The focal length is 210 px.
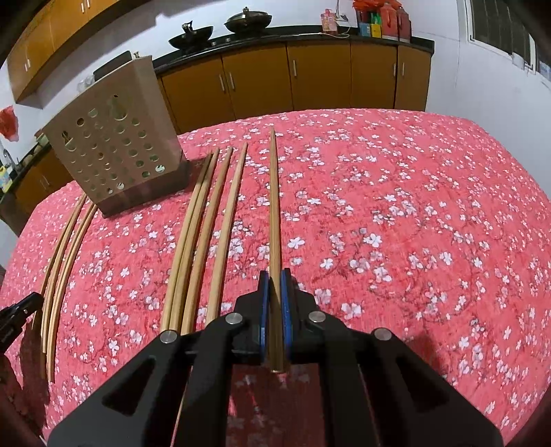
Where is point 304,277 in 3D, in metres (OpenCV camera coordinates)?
(0.018, 0.034, 0.129)

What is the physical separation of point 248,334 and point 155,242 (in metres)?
0.14

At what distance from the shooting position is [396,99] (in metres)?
1.21

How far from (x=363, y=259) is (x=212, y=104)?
1.32 m

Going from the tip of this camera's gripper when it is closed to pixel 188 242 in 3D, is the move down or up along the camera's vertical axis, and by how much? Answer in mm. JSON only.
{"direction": "up", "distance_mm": 22}

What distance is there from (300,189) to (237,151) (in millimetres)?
105

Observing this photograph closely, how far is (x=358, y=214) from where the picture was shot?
0.516 ft

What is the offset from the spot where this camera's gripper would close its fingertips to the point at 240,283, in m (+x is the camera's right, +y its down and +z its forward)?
(-0.024, 0.003, 0.003)

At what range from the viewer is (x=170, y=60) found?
1.17m

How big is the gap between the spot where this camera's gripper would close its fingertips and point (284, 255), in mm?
21

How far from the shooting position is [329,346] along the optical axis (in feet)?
0.19

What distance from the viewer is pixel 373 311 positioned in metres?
0.11

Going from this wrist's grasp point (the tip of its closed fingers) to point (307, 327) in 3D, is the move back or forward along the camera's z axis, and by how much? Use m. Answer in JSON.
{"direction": "back", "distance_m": 0.058}

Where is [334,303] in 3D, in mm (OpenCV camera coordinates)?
(35, 47, 115)

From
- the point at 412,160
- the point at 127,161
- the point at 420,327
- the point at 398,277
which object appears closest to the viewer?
the point at 420,327

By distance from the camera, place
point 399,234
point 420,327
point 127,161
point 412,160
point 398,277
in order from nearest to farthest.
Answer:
point 420,327 < point 398,277 < point 399,234 < point 127,161 < point 412,160

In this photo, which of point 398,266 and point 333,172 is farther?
point 333,172

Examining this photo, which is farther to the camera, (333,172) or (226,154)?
(226,154)

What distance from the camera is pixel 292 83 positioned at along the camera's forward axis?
3.602 ft

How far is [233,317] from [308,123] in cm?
27.6

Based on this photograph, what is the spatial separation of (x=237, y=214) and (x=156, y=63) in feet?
6.13

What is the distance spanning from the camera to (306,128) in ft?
0.86

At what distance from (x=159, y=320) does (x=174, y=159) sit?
149mm

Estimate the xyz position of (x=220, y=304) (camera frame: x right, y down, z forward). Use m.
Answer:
(-0.035, 0.051, 0.124)

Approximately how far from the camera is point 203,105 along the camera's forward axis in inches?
43.59

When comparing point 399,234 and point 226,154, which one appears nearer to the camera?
point 399,234

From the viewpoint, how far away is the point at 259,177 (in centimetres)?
20.3
